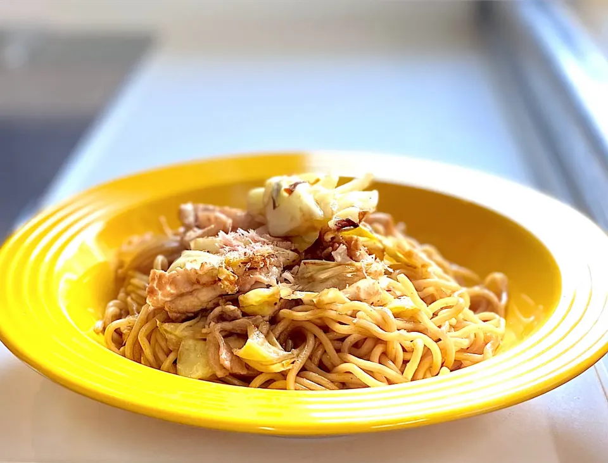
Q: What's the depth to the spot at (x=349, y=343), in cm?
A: Looking through the camera, the spot at (x=349, y=343) is about 45 centimetres away.
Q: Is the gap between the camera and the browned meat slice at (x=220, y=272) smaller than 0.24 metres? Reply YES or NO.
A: NO
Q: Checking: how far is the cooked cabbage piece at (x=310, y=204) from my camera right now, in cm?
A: The cooked cabbage piece at (x=310, y=204) appears at a camera distance of 46 centimetres.
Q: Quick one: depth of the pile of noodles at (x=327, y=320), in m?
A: The pile of noodles at (x=327, y=320) is at a depth of 0.45 metres.
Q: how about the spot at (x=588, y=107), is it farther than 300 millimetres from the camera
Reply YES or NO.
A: YES
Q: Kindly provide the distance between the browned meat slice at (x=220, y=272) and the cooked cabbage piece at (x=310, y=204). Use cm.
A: A straight line from the browned meat slice at (x=220, y=272) to the cooked cabbage piece at (x=310, y=204) would be 5 centimetres long.
